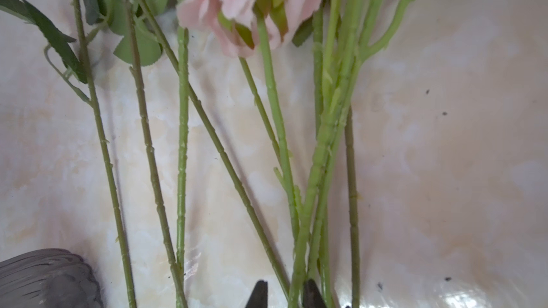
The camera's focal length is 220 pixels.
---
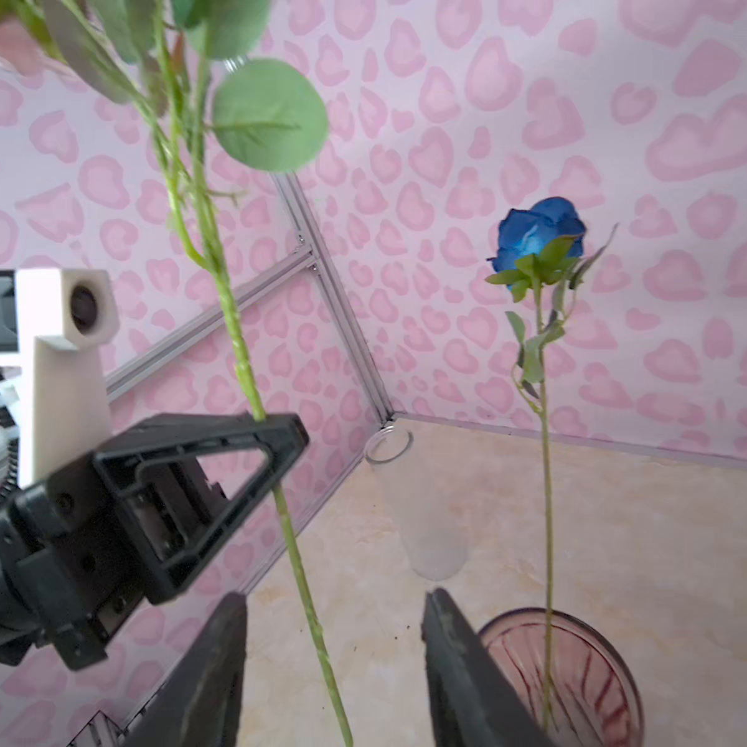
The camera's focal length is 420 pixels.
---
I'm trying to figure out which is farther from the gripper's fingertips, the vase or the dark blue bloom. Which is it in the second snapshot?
the dark blue bloom
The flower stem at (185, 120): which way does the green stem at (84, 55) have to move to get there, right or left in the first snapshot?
right
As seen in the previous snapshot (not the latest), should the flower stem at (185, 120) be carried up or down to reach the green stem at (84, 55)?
up
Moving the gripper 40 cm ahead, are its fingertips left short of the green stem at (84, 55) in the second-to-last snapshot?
nope
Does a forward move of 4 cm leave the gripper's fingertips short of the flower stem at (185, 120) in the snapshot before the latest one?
yep
